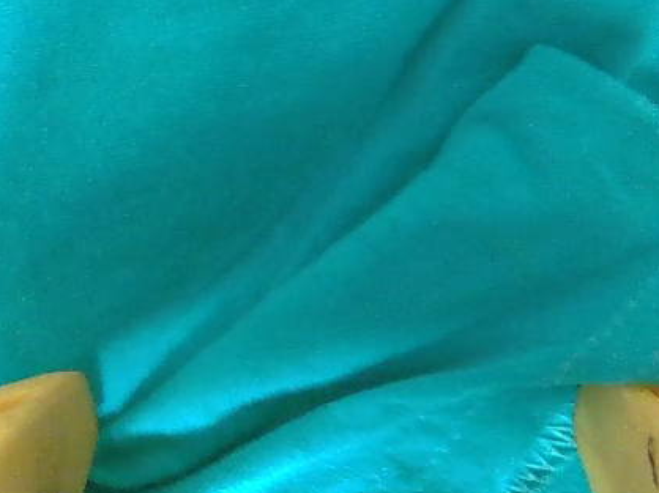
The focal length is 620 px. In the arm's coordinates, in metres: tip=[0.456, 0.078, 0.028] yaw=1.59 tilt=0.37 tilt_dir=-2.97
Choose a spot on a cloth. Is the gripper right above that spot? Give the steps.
Cloth: pixel (336, 226)
Spot straight below the gripper: (337, 397)
Error right in the image ~ 0.000 m
Error up in the image ~ 0.026 m
Image right, in the arm's axes = (cos(yaw), sin(yaw)) = (cos(1.59), sin(1.59)) = (-0.019, 1.000)
Image up, in the arm's axes = (-sin(yaw), cos(yaw)) = (-1.000, -0.019)
Move = error right * image right + error up * image up = 0.000 * (-0.019, 1.000) + 0.026 * (-1.000, -0.019) = (-0.026, 0.000) m
New position = tip + move = (0.456, 0.078) + (-0.026, 0.000) = (0.430, 0.078) m
Distance to move = sqrt((-0.026)**2 + 0.000**2) = 0.026 m
Lined up (within 0.02 m)? 0.026 >= 0.02, so no
